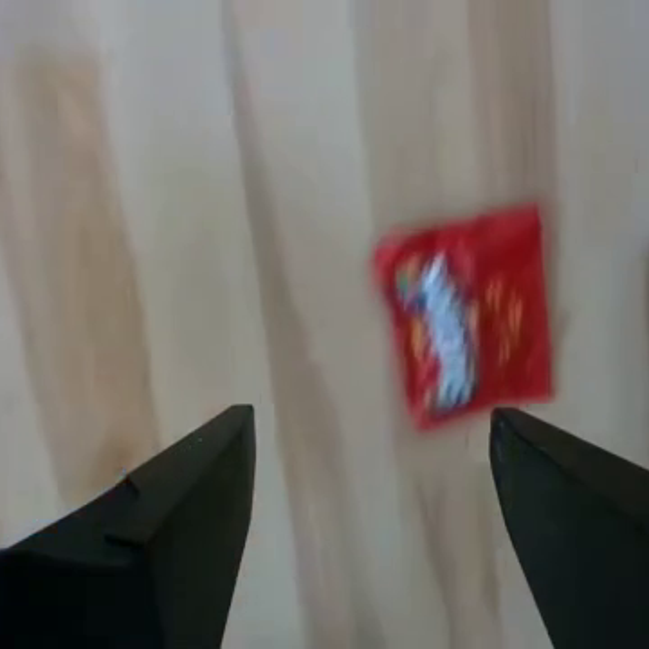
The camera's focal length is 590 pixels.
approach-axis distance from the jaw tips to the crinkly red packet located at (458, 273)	5 in
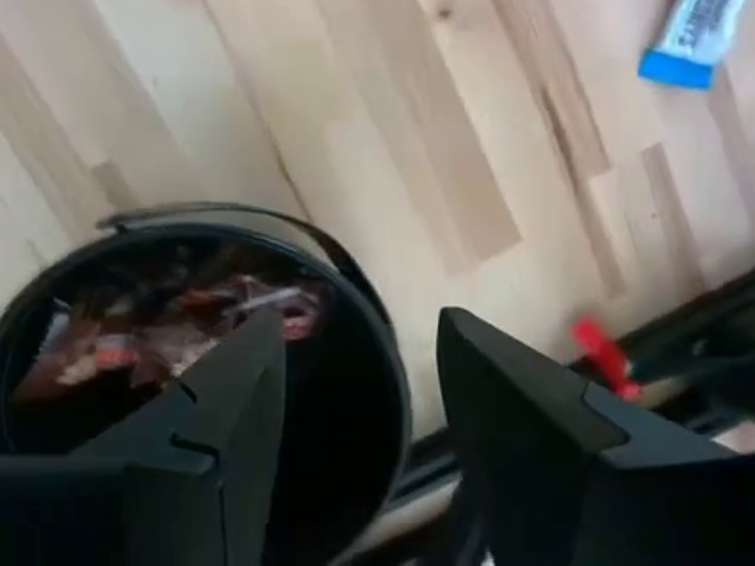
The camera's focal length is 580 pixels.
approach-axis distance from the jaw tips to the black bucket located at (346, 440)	4 in
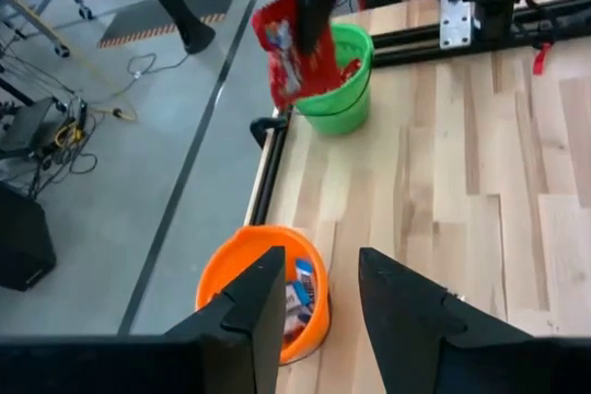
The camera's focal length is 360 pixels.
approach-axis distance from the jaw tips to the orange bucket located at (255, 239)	13 in
